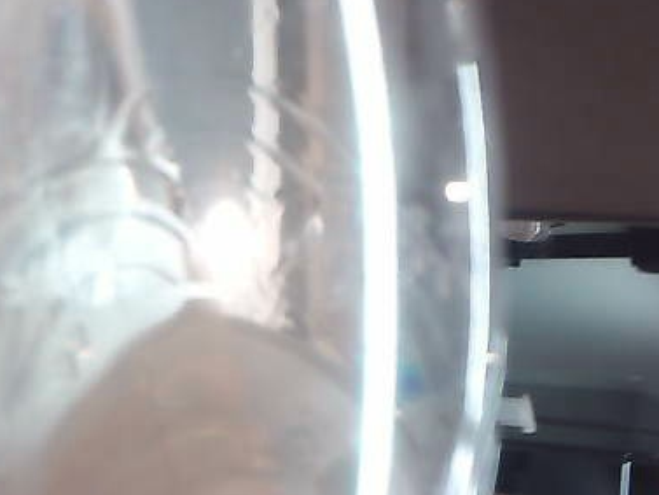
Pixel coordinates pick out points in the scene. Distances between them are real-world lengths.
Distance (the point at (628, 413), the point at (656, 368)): 4 centimeters
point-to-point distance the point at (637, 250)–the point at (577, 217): 4 centimeters
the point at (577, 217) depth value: 54 centimeters
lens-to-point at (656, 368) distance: 53 centimeters
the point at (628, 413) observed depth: 54 centimeters
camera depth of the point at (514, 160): 55 centimeters
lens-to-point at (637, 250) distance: 53 centimeters
